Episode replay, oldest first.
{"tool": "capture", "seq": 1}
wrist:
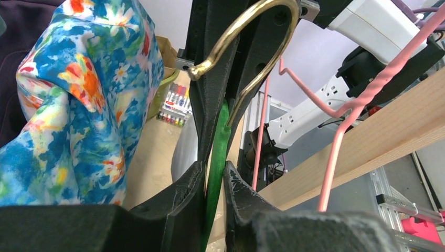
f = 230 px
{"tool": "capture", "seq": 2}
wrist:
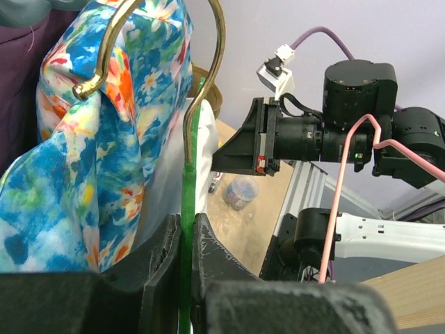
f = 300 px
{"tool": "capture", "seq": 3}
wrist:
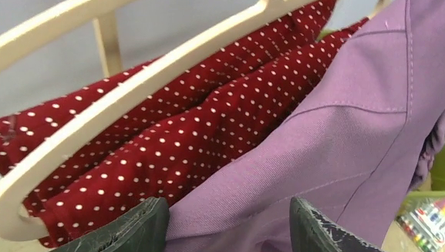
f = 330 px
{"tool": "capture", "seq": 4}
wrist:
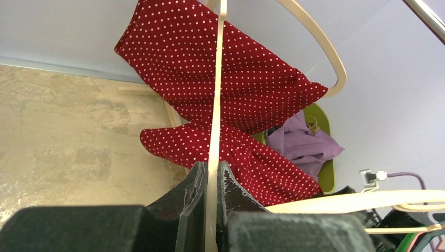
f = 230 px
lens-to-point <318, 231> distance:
3.2 centimeters.
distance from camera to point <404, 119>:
68.6 centimeters.
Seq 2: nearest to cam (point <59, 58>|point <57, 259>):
Point <57, 259>.
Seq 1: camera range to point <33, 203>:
12.1 centimeters.
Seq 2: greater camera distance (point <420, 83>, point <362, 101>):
Point <420, 83>.
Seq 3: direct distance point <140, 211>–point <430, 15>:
15.5 centimeters.
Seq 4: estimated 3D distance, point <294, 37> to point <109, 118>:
61.8 centimeters.
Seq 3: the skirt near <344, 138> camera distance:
15.2 centimeters.
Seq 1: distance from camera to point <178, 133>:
62.4 centimeters.
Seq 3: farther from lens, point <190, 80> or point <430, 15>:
Point <190, 80>.
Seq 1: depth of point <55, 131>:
13.9 centimeters.
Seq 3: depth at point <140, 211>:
12.1 centimeters.
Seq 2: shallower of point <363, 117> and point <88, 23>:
Point <88, 23>.
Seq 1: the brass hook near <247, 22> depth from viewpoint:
12.8 centimeters.
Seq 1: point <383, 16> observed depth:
26.0 centimeters.
